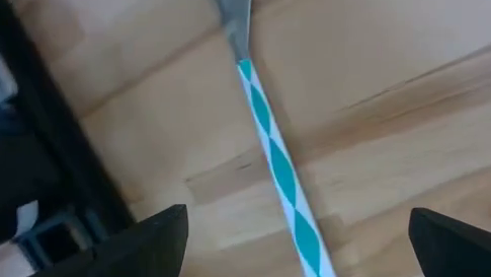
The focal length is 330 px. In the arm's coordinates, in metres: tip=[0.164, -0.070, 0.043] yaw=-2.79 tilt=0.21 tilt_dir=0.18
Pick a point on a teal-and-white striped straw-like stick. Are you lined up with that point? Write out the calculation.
Teal-and-white striped straw-like stick: pixel (283, 180)
Where the gripper would land: (312, 174)
Gap right in the picture ≈ -0.013 m
Gap up in the picture ≈ -0.003 m
Picture right, in the arm's axes = (cos(yaw), sin(yaw)) = (cos(-2.79), sin(-2.79)) = (-0.939, -0.344)
Picture up, in the arm's axes = (-sin(yaw), cos(yaw)) = (0.344, -0.939)
Move = gap right * picture right + gap up * picture up = -0.013 * (-0.939, -0.344) + (-0.003) * (0.344, -0.939) = (0.011, 0.007) m
Goal = tip + move = (0.164, -0.070) + (0.011, 0.007) = (0.175, -0.063) m
Distance to move = sqrt(0.011^2 + 0.007^2) = 0.013 m
Lined up (within 0.02 m)? 0.013 < 0.02, so yes
